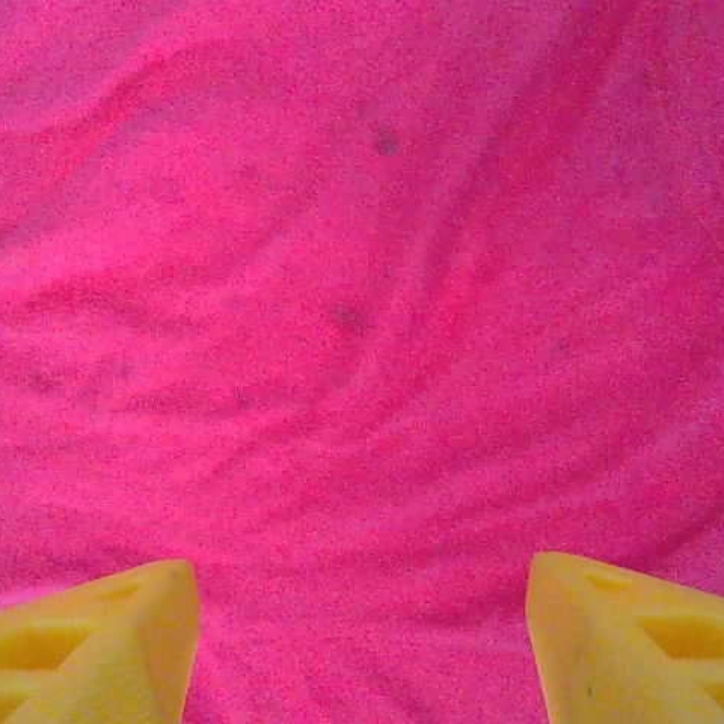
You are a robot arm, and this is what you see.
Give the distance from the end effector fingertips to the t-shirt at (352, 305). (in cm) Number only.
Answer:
12.5
